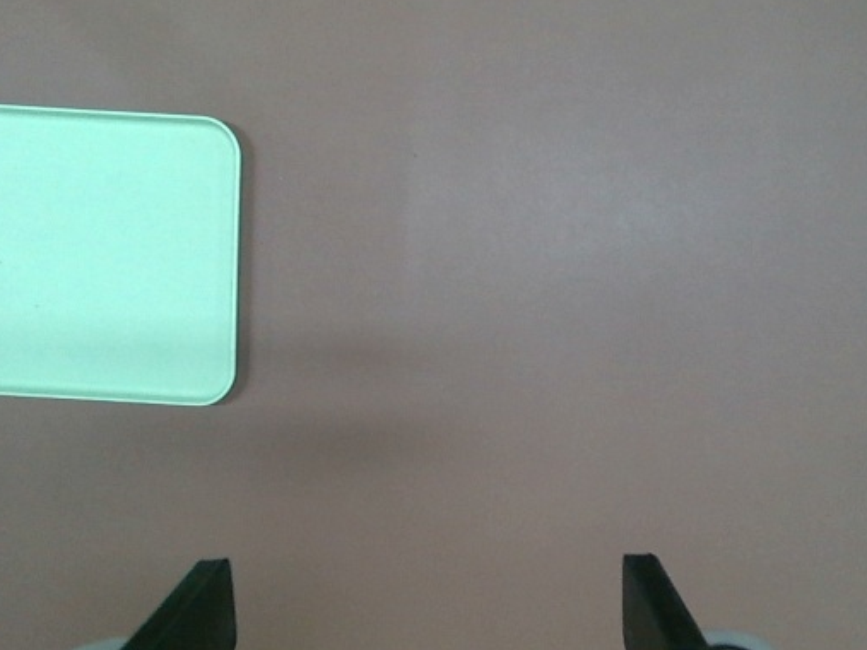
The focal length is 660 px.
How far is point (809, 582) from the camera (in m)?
0.642
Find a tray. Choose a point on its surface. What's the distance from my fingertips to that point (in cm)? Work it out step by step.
Where the fingertips would meet: at (429, 567), depth: about 16.4 cm
Tray: at (79, 228), depth: about 60.9 cm
Forward = object depth - fingertip depth = 60.9 - 16.4 = 44.5 cm
Right of the fingertips: about -35.4 cm
Down from the fingertips: about -15.0 cm
Straight-line distance = sqrt(forward^2 + right^2 + down^2) = sqrt(44.5^2 + (-35.4)^2 + (-15.0)^2) = 58.8 cm
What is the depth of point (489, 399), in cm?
62.7
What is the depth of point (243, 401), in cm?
62.7
